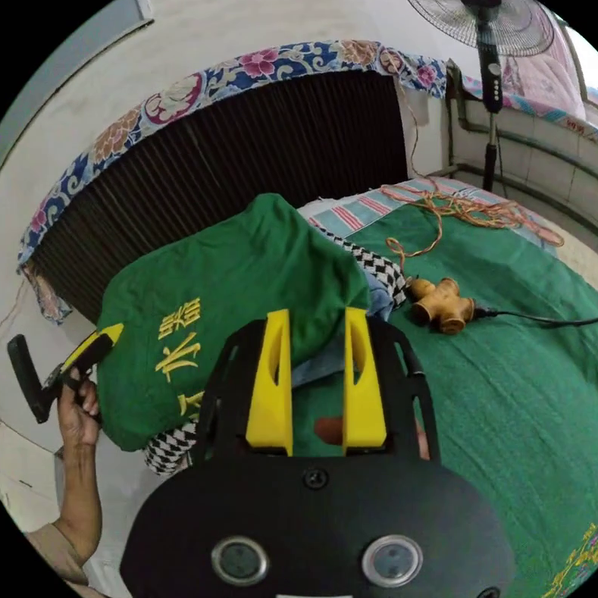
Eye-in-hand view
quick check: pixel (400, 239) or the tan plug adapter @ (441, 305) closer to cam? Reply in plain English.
Of the tan plug adapter @ (441, 305) and pixel (400, 239), the one nearer the lens is the tan plug adapter @ (441, 305).

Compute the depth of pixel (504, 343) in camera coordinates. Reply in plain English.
The camera is separated from pixel (504, 343) by 8.4 inches.

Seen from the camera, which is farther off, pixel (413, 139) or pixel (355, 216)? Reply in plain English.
Of pixel (413, 139) and pixel (355, 216), the one farther from the camera is pixel (413, 139).

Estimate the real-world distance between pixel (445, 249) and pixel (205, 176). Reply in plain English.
Measured point to point, pixel (445, 249) and pixel (205, 176) are 24.1 inches apart.

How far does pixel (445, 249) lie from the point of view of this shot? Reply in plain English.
Pixel (445, 249) appears at a camera distance of 14.3 inches.

